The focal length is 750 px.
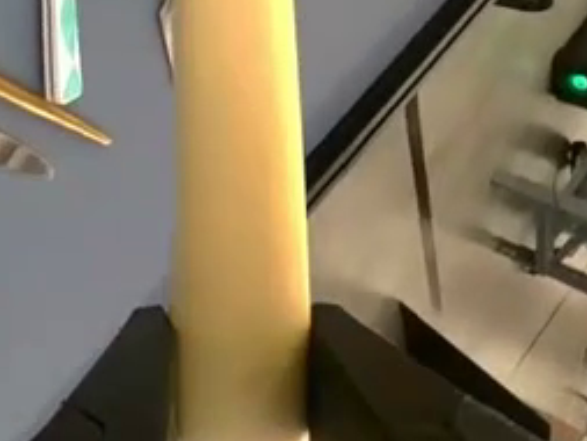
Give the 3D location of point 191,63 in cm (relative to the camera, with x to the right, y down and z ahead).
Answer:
(-1.3, -1.9, 9.2)

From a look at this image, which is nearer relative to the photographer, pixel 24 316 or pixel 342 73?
pixel 24 316

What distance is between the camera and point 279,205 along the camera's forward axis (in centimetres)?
9.6

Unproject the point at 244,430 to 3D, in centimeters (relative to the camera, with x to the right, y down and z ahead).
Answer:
(-0.6, 2.7, 9.8)

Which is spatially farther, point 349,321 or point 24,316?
point 24,316

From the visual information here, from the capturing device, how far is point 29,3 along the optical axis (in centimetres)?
27.9

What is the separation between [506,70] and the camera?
298.1 centimetres

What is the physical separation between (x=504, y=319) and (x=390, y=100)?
13.148 feet

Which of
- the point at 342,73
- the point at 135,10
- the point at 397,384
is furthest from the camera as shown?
the point at 342,73

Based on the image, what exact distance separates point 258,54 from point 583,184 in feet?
11.78

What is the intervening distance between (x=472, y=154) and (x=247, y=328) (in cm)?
304.8

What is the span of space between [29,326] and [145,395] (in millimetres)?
296

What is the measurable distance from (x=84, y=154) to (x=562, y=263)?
359.6 cm

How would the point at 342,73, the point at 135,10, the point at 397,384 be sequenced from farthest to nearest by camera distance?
the point at 342,73 → the point at 135,10 → the point at 397,384

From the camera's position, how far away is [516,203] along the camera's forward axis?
12.288ft

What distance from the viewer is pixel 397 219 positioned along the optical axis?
108.67 inches

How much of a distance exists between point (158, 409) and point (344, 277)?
2544 mm

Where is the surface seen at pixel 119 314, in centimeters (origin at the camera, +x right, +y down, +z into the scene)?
(-9.4, 5.1, 40.1)

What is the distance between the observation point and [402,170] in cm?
262.4

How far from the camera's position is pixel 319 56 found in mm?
453

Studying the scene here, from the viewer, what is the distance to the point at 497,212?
3.60 meters

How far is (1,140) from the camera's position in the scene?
0.960 feet
